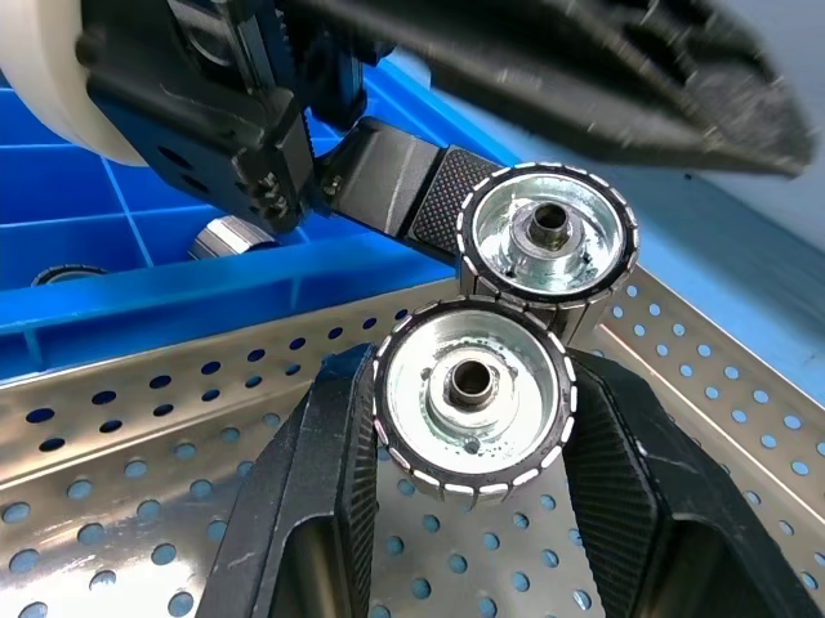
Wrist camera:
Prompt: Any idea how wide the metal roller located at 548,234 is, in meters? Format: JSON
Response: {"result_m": 0.033}

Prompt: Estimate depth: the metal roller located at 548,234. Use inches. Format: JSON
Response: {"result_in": 3.5}

